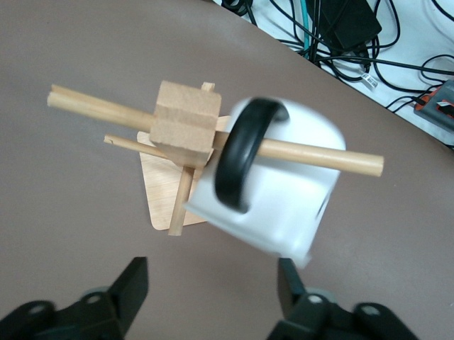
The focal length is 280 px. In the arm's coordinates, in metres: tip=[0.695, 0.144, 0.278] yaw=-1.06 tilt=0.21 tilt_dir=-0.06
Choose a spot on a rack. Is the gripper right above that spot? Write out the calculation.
Rack: pixel (186, 120)
Going straight down, the gripper lands at: (203, 227)
Error right in the picture ≈ -0.012 m
Error up in the picture ≈ 0.078 m
Picture right, in the arm's axes = (cos(yaw), sin(yaw)) = (cos(-1.06), sin(-1.06)) = (0.489, -0.872)
Picture up, in the arm's axes = (-sin(yaw), cos(yaw)) = (0.872, 0.489)
Move = error right × picture right + error up × picture up = -0.012 × (0.489, -0.872) + 0.078 × (0.872, 0.489) = (0.062, 0.049) m
New position = tip + move = (0.695, 0.144) + (0.062, 0.049) = (0.757, 0.193) m
Length of the move = √(0.062² + 0.049²) = 0.079 m
Lined up (within 0.02 m)? 0.079 ≥ 0.02, so no
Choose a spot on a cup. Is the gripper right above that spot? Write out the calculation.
Cup: pixel (284, 198)
Going straight down, the gripper lands at: (203, 227)
Error right in the picture ≈ 0.041 m
Error up in the picture ≈ 0.046 m
Picture right, in the arm's axes = (cos(yaw), sin(yaw)) = (cos(-1.06), sin(-1.06)) = (0.489, -0.872)
Picture up, in the arm's axes = (-sin(yaw), cos(yaw)) = (0.872, 0.489)
Move = error right × picture right + error up × picture up = 0.041 × (0.489, -0.872) + 0.046 × (0.872, 0.489) = (0.060, -0.013) m
New position = tip + move = (0.695, 0.144) + (0.060, -0.013) = (0.755, 0.131) m
Length of the move = √(0.060² + (-0.013)²) = 0.061 m
Lined up (within 0.02 m)? 0.061 ≥ 0.02, so no
